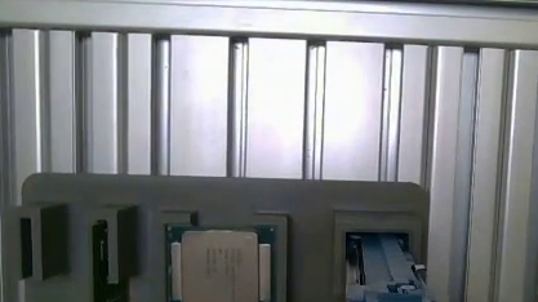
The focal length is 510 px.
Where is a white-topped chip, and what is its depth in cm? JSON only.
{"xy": [221, 260], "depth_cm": 24.5}
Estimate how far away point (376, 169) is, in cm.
26.3
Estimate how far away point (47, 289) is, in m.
0.261
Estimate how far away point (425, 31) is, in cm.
25.7
